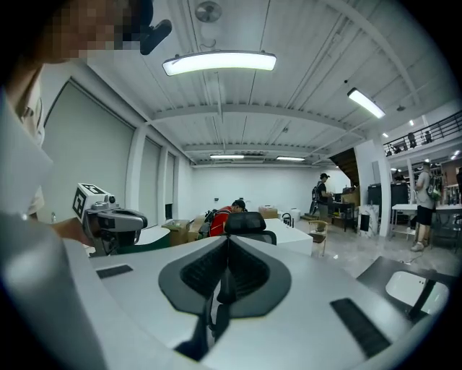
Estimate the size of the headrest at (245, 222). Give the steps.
Real span ~ 34.0 cm
Opposite edges: (225, 224), (264, 221)
Span in pixels = sqrt((264 - 225)**2 + (224 - 221)**2) = 39 px
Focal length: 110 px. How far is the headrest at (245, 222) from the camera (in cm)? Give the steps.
Depth = focal length * real span / span in pixels = 110 * 34.0 / 39 = 95.9 cm
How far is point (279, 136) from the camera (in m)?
2.99
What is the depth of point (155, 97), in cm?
143.4
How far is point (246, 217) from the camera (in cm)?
97.6
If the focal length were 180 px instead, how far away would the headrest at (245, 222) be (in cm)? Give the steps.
Depth = focal length * real span / span in pixels = 180 * 34.0 / 39 = 156.9 cm
